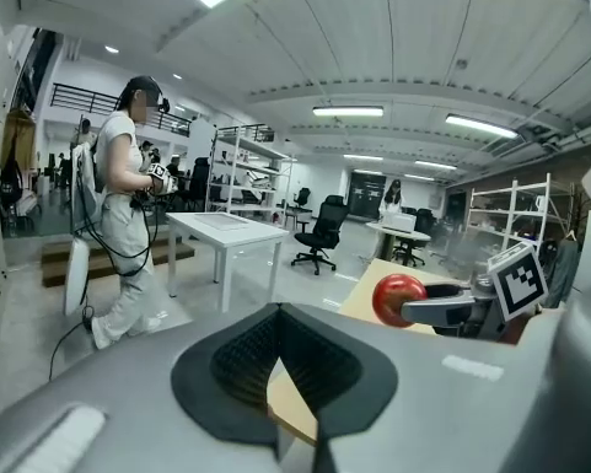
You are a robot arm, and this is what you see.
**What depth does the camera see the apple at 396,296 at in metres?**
0.24 m

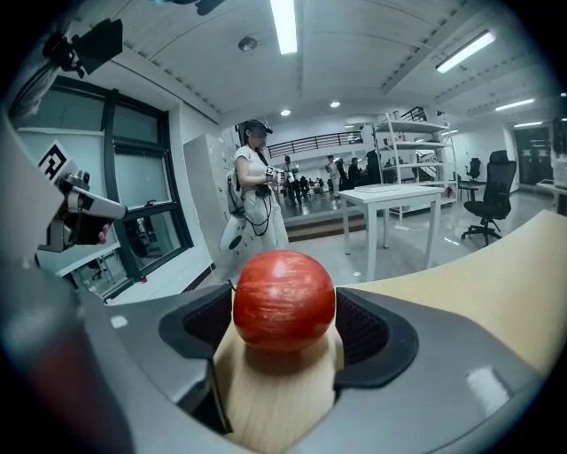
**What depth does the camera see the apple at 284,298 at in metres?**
0.06 m

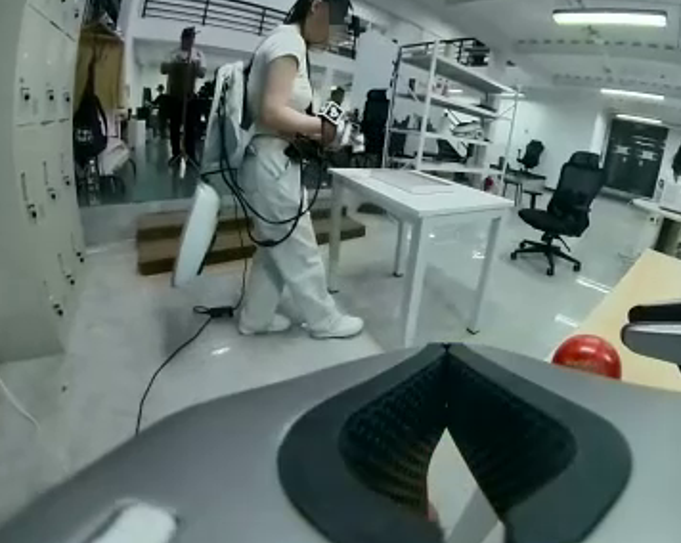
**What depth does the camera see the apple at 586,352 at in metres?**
0.23 m

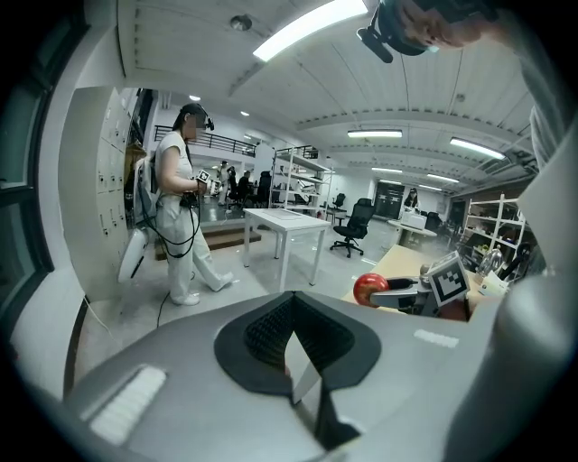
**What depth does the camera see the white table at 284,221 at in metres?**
1.14 m

